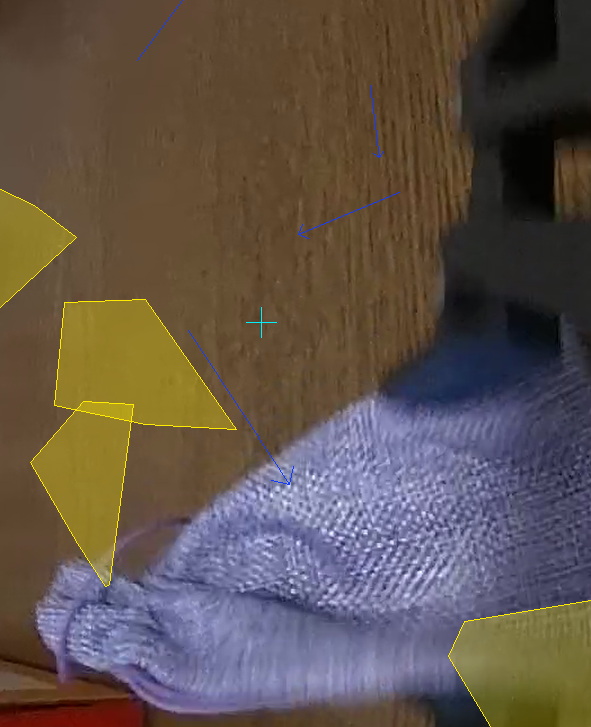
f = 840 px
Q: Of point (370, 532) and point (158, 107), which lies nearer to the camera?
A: Point (370, 532) is the nearer one.
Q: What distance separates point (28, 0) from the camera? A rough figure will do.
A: Its depth is about 0.39 metres.
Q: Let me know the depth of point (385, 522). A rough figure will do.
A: Around 0.14 metres.
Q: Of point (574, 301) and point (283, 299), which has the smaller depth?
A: Point (574, 301), I think.
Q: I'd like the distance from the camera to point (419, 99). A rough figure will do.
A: It's 0.19 metres away.
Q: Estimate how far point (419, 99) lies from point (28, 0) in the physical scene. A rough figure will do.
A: My estimate is 0.29 metres.
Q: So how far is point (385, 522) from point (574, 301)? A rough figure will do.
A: Just about 0.07 metres.
